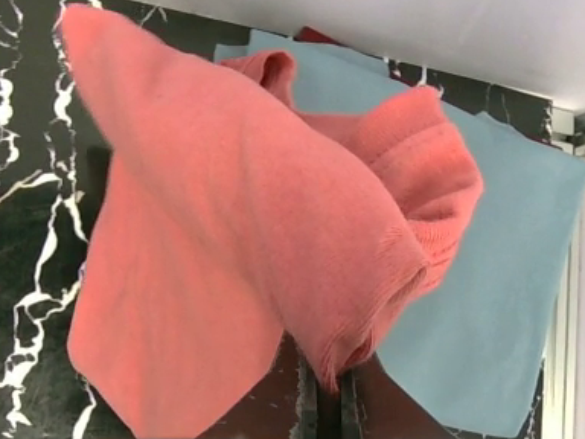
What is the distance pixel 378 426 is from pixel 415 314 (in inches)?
12.81

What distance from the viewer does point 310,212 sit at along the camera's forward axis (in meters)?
0.128

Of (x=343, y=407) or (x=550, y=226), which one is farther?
(x=550, y=226)

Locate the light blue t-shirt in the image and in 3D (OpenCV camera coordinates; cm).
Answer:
(506, 267), at (15.2, 3.4, 41.3)

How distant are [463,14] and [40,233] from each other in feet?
0.992

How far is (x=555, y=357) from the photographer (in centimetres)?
48.7

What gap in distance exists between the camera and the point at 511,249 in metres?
0.414

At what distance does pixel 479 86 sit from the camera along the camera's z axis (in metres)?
0.485

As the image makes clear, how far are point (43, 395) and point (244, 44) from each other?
0.267m

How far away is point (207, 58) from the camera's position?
1.397 feet

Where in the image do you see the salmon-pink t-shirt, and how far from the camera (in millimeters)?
(224,221), 154 millimeters

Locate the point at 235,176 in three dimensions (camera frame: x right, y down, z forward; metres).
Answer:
(-0.014, -0.010, 0.149)

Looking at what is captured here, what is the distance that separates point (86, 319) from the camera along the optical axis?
1.025 feet

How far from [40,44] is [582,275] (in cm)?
47.5

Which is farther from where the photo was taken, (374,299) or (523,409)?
(523,409)

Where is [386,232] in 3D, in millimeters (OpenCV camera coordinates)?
(19, 3, 120)

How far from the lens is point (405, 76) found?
1.528ft

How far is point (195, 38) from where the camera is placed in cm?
42.5
